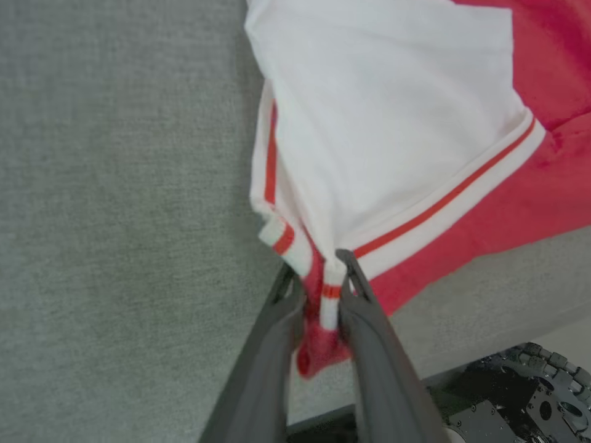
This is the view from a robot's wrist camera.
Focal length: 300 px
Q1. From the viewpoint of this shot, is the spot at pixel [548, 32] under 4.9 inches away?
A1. No

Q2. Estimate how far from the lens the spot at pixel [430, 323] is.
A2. 6.2 inches

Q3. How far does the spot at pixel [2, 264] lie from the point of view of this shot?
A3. 3.9 inches

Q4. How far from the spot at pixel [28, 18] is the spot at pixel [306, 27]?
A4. 3.8 inches

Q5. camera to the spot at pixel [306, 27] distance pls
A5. 4.9 inches

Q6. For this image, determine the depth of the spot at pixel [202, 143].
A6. 4.4 inches

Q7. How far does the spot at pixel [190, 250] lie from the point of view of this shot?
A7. 4.5 inches

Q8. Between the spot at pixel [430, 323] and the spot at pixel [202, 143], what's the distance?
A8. 5.7 inches

